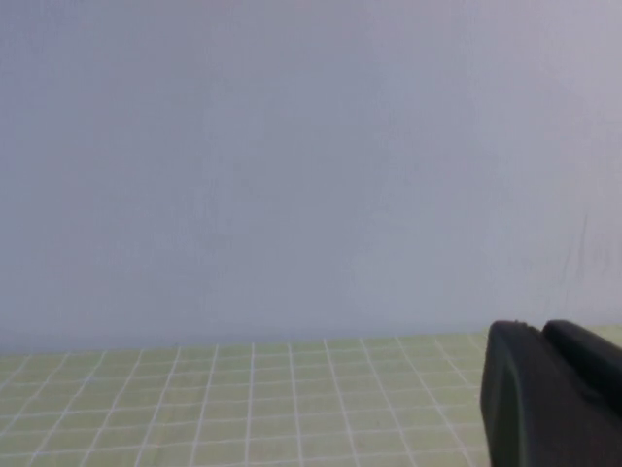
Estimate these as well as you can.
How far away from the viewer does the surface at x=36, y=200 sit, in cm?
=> 74.2 cm
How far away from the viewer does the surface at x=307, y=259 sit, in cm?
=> 79.4 cm
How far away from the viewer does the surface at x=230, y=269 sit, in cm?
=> 79.1 cm
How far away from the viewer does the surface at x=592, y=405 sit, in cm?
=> 8.9 cm
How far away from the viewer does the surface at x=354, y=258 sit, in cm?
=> 79.7 cm
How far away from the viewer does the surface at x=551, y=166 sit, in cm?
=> 77.6 cm
